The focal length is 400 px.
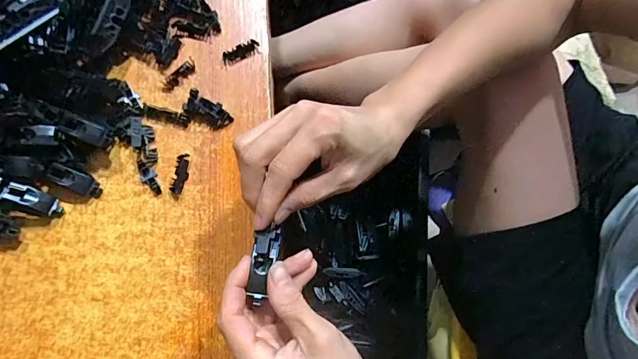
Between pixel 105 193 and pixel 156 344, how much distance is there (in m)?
0.135

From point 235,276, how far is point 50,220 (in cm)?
20.1

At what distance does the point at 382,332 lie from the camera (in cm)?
69.6

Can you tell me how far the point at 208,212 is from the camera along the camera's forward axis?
34.8cm

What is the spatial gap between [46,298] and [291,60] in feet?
1.291

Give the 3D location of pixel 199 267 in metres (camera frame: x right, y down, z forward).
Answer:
(-0.101, 0.074, 0.338)

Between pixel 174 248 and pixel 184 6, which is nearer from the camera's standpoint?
pixel 174 248

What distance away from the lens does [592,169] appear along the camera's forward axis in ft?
1.446

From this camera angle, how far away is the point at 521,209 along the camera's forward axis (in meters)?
0.373

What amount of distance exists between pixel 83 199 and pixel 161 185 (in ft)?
0.221

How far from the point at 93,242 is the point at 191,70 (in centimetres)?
17.3

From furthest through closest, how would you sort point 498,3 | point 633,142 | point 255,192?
point 633,142 > point 498,3 > point 255,192

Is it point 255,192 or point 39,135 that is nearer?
point 255,192

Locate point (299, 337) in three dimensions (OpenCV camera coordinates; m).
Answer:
(-0.011, 0.094, 0.239)

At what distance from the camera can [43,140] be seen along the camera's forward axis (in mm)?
323

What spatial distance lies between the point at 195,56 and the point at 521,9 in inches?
11.00

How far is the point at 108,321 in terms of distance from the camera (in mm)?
327

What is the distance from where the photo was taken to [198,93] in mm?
366

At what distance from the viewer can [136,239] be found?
34.1cm

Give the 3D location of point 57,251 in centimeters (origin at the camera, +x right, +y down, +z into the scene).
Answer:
(-22.0, 6.0, 33.6)

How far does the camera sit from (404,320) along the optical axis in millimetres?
695

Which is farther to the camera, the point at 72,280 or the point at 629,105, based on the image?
the point at 629,105

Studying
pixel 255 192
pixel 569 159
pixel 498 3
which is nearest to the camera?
pixel 255 192
